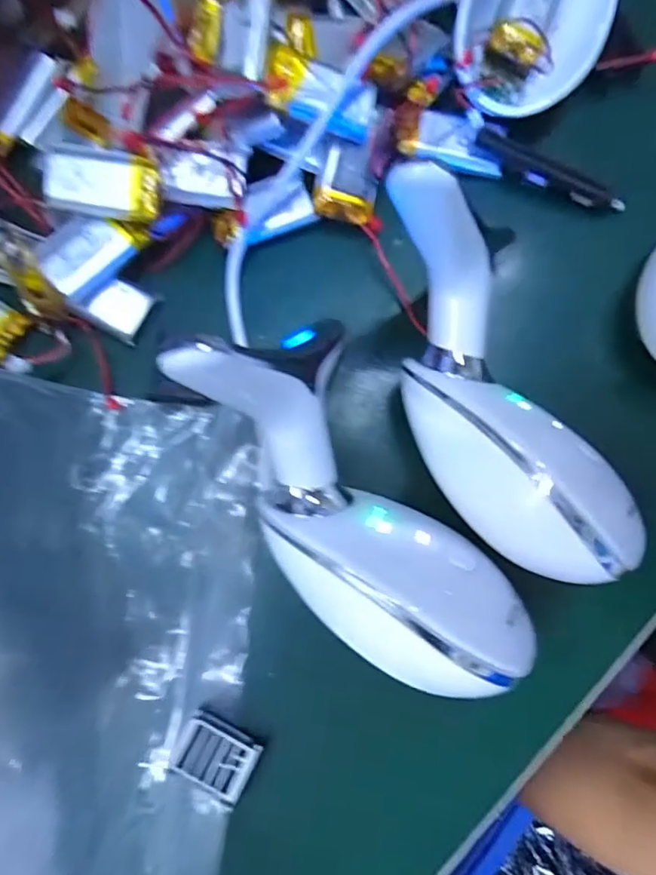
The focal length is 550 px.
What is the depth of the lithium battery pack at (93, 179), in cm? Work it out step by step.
Endpoints: (42, 173), (160, 192)
Physical size ≈ 3.9 cm
Apparent size = sqrt((160 - 42)^2 + (192 - 173)^2) = 120 px
Distance from the camera = focal length * physical size / apparent size = 550 * 3.9 / 120 = 17.9 cm
